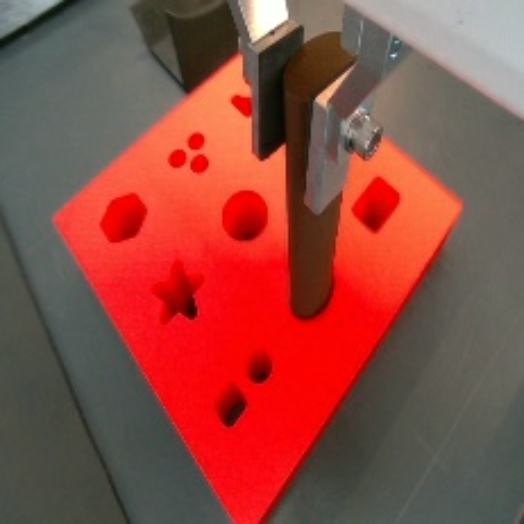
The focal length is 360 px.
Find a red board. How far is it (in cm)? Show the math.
Pixel: (182, 241)
Edges: (91, 183), (362, 365)
Size in the image = √((362 - 91)² + (365 - 183)²) = 326 px
True size ≈ 23.7 cm
Distance from the camera = focal length × true size / size in the image = 360 × 23.7 / 326 = 26.2 cm
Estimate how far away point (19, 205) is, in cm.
35.1
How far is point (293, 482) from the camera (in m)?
0.243
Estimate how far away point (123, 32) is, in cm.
45.7
